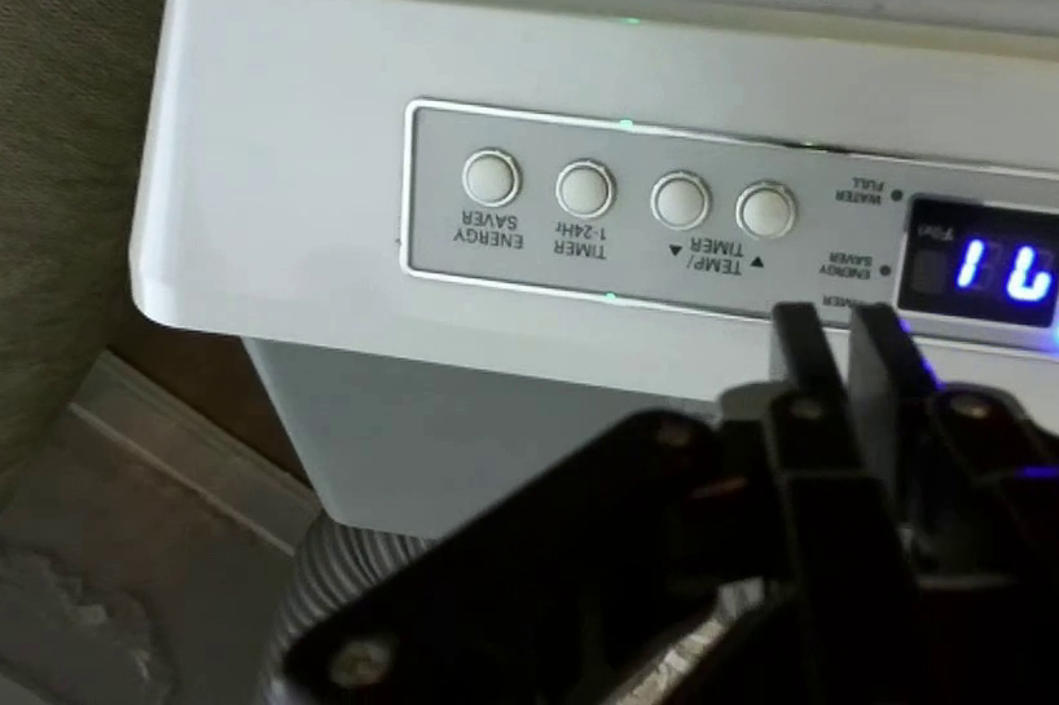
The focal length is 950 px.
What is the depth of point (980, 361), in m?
0.252
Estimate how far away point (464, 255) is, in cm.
26.2
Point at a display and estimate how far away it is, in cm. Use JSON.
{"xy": [987, 250], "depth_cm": 24.5}
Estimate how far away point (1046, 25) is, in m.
0.246
